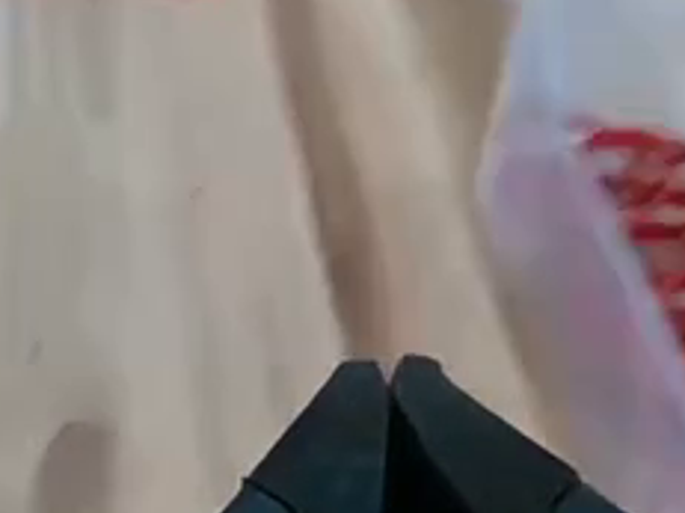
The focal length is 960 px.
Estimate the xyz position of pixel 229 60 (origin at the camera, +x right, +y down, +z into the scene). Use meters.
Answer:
(-0.034, -0.059, 0.290)

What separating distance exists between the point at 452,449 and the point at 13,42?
238 millimetres

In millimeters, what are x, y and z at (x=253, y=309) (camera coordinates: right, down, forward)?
(-22, 13, 240)

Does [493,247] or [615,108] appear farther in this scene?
[615,108]

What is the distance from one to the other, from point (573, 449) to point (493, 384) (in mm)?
24

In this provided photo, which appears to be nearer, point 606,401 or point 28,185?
point 606,401

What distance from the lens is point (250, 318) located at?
239 millimetres

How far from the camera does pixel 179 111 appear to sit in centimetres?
27.4

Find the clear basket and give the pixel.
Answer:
(582, 146)

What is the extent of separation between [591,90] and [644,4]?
0.174ft

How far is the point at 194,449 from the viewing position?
0.710 ft

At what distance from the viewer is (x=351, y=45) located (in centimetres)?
30.2

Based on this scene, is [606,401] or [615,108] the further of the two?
[615,108]

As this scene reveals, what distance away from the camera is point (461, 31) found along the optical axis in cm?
31.5

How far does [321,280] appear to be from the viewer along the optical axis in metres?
0.249

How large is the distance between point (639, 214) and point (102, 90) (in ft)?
0.504

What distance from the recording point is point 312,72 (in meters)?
0.292

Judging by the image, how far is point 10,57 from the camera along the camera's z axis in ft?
0.902
